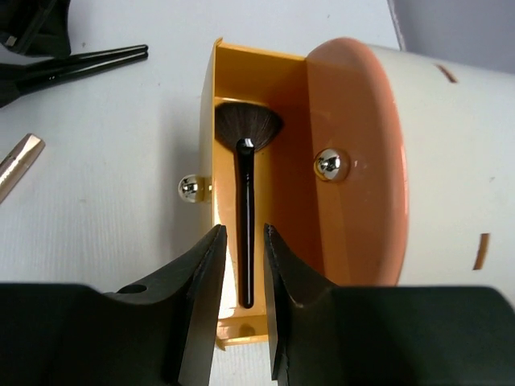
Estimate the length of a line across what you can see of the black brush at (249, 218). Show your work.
Actual size ≈ 18.3 cm
Endpoints: (249, 104), (249, 307)
Size in the image = 307 − 104 = 203 px
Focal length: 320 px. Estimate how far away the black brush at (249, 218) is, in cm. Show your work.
Depth = focal length × actual size / size in the image = 320 × 18.3 / 203 = 28.8 cm
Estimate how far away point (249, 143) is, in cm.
29.3
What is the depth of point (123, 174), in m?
0.366
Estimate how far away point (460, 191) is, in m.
0.170
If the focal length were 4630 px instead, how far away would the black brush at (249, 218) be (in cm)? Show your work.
Depth = focal length × actual size / size in the image = 4630 × 18.3 / 203 = 417.4 cm
